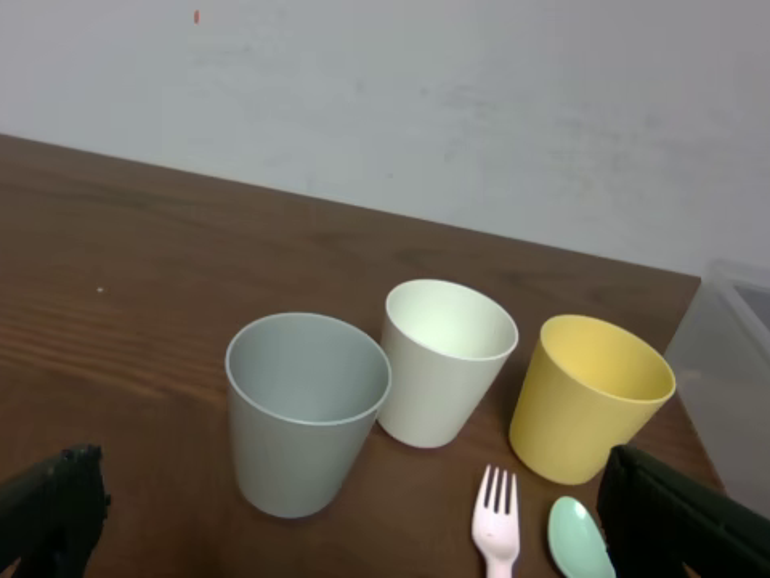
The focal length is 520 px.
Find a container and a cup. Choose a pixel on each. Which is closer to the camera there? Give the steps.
Container: pixel (761, 354), depth ≈ 31.8 cm
Cup: pixel (600, 416), depth ≈ 27.7 cm
Comparison: 27.7 < 31.8
Closer: cup
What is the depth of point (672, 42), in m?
0.49
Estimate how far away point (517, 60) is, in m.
0.51
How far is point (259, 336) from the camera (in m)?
0.26
